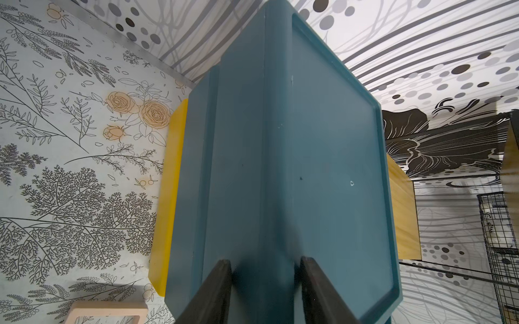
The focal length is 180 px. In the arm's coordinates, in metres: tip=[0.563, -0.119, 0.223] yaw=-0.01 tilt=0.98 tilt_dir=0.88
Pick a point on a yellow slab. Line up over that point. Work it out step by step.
Yellow slab: pixel (159, 258)
Spot straight below the gripper: (263, 265)
Error right in the image ≈ -0.007 m
Error up in the image ≈ -0.023 m (measured in the arm's xy plane; from this camera angle, the point appears above the landing spot)
Image right, in the arm's axes = (cos(yaw), sin(yaw)) = (cos(-0.01), sin(-0.01)) = (1.000, -0.010)
Image up, in the arm's axes = (-sin(yaw), cos(yaw)) = (0.010, 1.000)
Move = error right · image right + error up · image up = -0.007 · (1.000, -0.010) + (-0.023) · (0.010, 1.000) = (-0.007, -0.023) m
New position = tip + move = (0.563, -0.119) + (-0.007, -0.023) = (0.556, -0.142) m
Length of the move = √((-0.007)² + (-0.023)²) = 0.024 m
Already lined up (within 0.02 m)? 0.024 ≥ 0.02, so no
